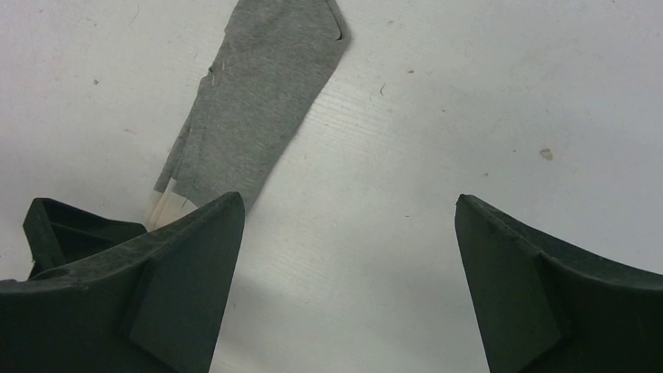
Tell me the gap between the fingertips and the grey fabric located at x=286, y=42. Answer in a sentence. From the fingertips, the distance to the grey fabric comes to 23.2 centimetres.
